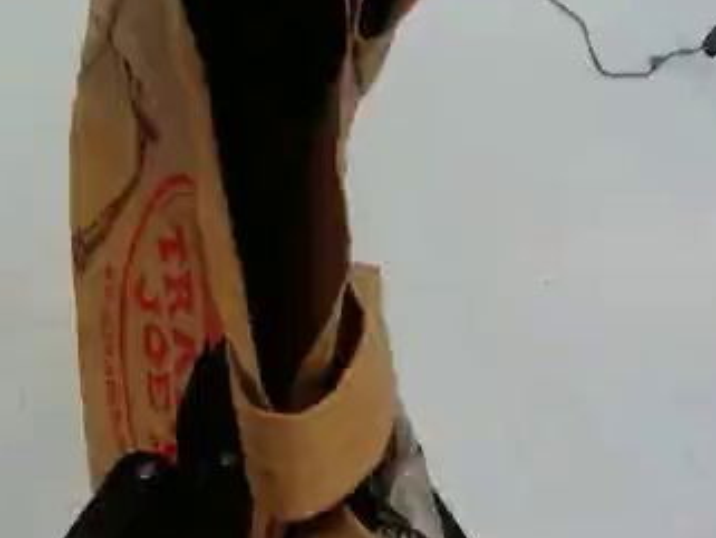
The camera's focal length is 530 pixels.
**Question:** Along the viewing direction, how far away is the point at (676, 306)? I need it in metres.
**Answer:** It's about 1.228 metres away.

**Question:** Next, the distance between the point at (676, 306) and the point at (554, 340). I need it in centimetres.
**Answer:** Best guess: 31.2 centimetres.

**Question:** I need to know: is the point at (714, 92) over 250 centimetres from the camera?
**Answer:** no

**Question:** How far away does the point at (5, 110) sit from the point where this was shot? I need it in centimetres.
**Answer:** That's 89.7 centimetres.

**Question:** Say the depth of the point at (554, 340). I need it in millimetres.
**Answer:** The point at (554, 340) sits about 1104 millimetres away.

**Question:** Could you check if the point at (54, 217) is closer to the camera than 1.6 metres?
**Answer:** yes

